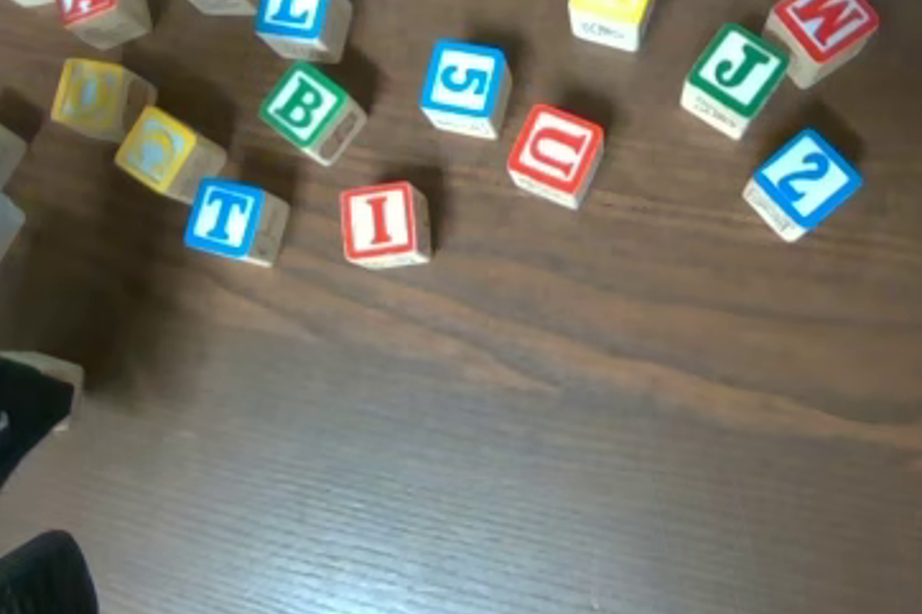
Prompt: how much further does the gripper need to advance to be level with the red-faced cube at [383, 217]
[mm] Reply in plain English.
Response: The red-faced cube at [383, 217]: 243 mm.

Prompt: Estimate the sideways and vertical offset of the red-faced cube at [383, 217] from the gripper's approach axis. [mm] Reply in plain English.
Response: The gripper should go 41 mm left and 48 mm down.

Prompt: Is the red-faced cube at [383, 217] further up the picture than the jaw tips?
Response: Yes.

